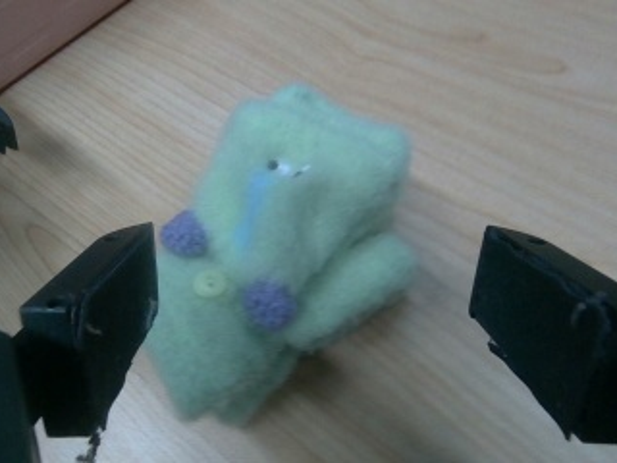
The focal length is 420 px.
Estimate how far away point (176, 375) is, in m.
0.127
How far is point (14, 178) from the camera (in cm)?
21.5
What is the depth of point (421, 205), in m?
0.179
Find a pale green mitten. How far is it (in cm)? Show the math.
Position in the image: (284, 261)
Edge pixels: (186, 418), (368, 120)
Size in the image = √((368 − 186)² + (418 − 120)²) = 349 px
True size ≈ 11.3 cm
Distance from the camera = focal length × true size / size in the image = 420 × 11.3 / 349 = 13.6 cm
